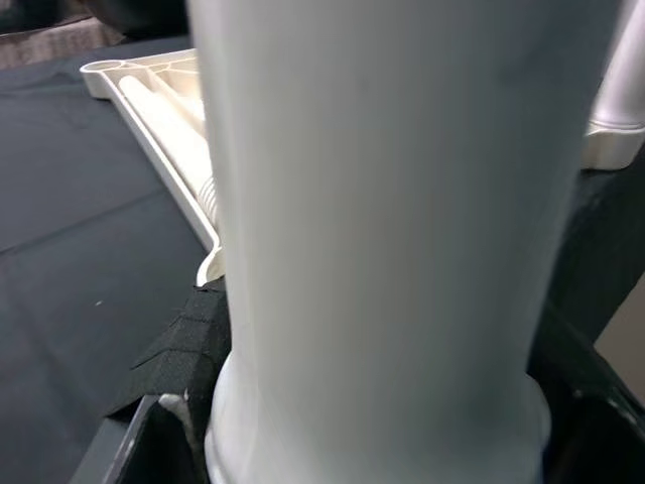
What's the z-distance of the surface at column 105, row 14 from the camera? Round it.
about 0.88 m
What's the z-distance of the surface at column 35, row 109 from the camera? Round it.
about 0.51 m
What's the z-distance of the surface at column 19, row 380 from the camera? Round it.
about 0.21 m
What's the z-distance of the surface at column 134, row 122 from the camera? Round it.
about 0.41 m
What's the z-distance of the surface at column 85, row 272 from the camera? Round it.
about 0.27 m
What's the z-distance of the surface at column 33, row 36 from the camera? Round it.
about 0.99 m
